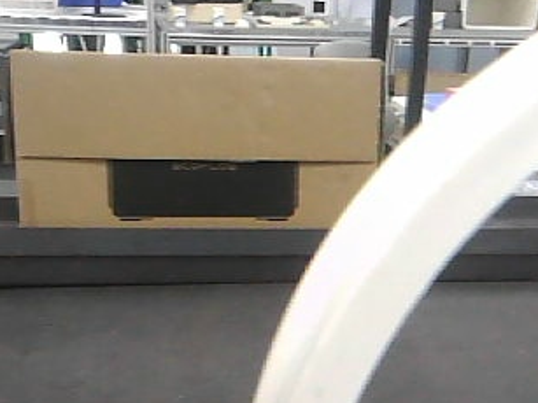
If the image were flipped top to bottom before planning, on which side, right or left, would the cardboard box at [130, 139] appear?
Left
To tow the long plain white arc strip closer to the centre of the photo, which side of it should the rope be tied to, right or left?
Left
